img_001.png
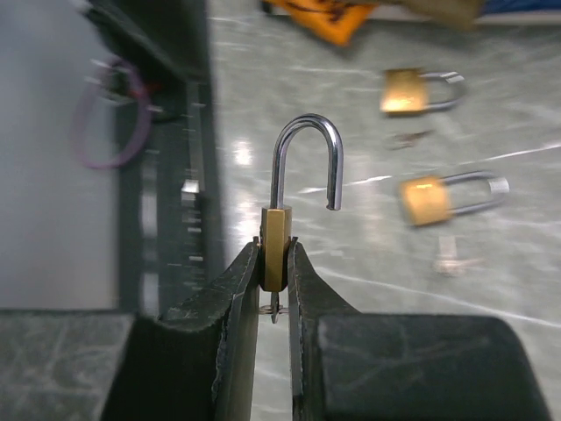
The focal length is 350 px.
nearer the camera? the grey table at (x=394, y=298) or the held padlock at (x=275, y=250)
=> held padlock
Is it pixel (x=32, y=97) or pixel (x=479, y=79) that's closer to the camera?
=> pixel (x=479, y=79)
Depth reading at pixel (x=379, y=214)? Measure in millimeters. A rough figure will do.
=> 422
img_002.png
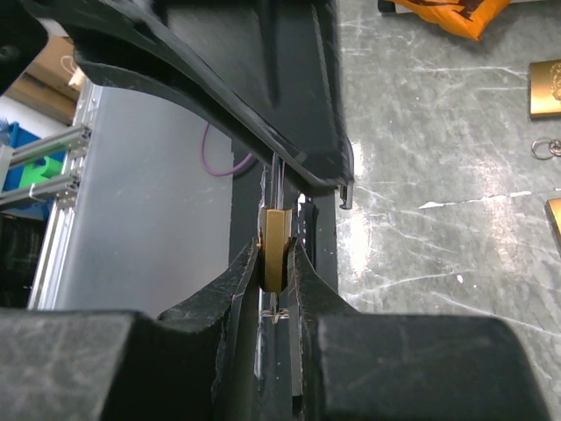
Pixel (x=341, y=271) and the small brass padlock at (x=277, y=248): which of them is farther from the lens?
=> pixel (x=341, y=271)
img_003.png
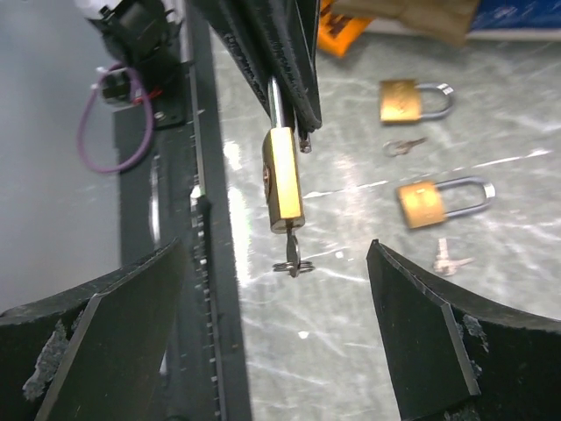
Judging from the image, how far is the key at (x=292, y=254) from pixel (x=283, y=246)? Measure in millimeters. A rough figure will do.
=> 334
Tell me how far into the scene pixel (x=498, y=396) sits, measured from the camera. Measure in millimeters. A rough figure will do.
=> 61
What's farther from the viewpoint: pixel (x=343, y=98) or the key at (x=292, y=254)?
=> pixel (x=343, y=98)
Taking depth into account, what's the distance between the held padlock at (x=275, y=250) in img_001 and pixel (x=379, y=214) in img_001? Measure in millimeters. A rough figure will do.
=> 317
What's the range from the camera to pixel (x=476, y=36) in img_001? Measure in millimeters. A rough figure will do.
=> 476
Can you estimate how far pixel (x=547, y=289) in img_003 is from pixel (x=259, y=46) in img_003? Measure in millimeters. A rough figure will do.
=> 447
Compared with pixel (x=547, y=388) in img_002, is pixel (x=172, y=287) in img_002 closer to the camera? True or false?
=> False
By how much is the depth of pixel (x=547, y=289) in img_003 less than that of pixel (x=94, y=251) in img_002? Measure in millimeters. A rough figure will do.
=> 226
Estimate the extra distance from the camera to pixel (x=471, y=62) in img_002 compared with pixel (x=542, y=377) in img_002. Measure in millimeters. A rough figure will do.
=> 123
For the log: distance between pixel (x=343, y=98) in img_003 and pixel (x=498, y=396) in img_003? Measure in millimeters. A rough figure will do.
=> 488
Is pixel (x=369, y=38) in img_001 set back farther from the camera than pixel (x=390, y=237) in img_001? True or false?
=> True
